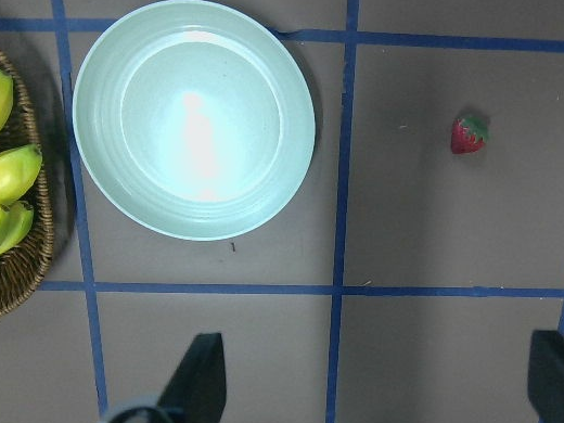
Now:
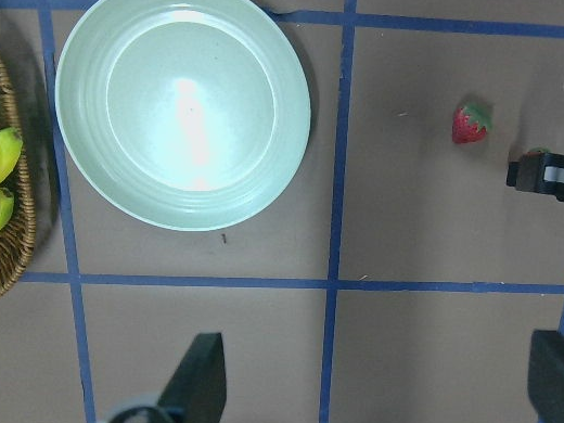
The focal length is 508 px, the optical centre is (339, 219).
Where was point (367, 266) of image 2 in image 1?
[370, 272]
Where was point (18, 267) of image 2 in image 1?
[37, 276]
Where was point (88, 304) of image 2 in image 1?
[103, 311]
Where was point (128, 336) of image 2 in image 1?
[141, 342]
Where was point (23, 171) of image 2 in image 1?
[42, 185]
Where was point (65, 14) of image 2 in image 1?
[82, 36]
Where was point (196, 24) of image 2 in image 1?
[206, 44]
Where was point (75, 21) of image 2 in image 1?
[92, 42]
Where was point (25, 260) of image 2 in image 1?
[43, 270]
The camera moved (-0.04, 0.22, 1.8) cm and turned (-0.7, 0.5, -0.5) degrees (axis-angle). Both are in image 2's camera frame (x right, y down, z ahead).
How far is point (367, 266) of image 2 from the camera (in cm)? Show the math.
Same point in image 1: (370, 272)
Lens distortion: small
Without the rotation = (370, 272) rotated by (0.7, -0.5, 0.5) degrees = (365, 266)
Shift in x = 365 - 367 = -2 px, too small to triangulate
Depth ≈ 47.8 cm
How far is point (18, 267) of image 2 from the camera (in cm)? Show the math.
Same point in image 1: (37, 276)
Lens distortion: small
Without the rotation = (37, 276) rotated by (0.7, -0.5, 0.5) degrees = (31, 267)
Shift in x = 31 - 18 = 13 px
Pixels from centre = 31 - 339 = -308 px
Depth = (focal length × move right - pixels from centre × move ahead) / shift = (508 × (-0.04) - (-308) × 1.8) / 13 = (-20.32 - (-554.4)) / 13 = 534.08 / 13 = 41.1 cm
